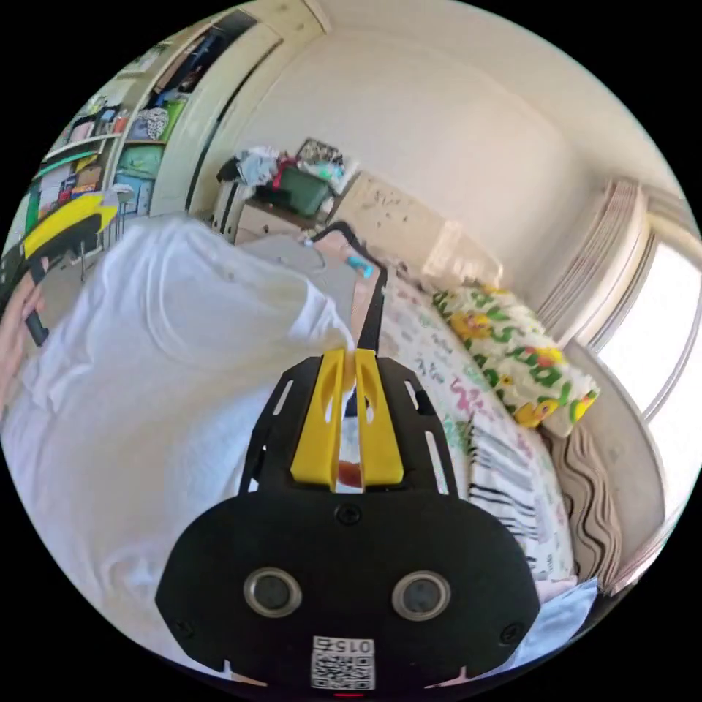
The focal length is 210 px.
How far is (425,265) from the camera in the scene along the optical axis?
6.163 ft

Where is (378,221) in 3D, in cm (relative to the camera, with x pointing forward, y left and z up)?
(175.4, -28.9, 131.0)

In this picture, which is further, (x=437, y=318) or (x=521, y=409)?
(x=437, y=318)

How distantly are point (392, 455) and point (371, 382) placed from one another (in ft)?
0.126

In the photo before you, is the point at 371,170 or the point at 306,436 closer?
the point at 306,436

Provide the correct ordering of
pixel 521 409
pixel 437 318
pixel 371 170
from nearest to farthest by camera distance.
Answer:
pixel 521 409
pixel 437 318
pixel 371 170

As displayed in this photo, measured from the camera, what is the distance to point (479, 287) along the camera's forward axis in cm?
132.2

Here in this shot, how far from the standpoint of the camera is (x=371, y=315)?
75.7 centimetres

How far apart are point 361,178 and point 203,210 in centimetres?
191.6

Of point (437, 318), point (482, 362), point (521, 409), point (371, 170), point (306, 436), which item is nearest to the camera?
point (306, 436)

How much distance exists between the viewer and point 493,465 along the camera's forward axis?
398 millimetres

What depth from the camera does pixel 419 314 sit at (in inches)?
43.60

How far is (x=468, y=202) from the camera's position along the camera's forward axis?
1537mm

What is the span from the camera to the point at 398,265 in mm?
1600

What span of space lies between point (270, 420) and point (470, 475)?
19.40 inches

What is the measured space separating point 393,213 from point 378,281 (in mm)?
1101

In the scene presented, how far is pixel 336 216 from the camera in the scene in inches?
69.54

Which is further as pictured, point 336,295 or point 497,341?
point 497,341

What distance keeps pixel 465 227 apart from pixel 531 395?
1819 millimetres

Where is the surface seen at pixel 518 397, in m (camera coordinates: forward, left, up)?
(0.753, -0.784, -0.193)

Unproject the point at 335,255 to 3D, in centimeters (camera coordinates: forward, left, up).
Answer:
(118.2, 8.3, 61.6)

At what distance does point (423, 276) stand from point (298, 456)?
6.539 feet

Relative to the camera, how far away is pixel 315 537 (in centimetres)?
3.9
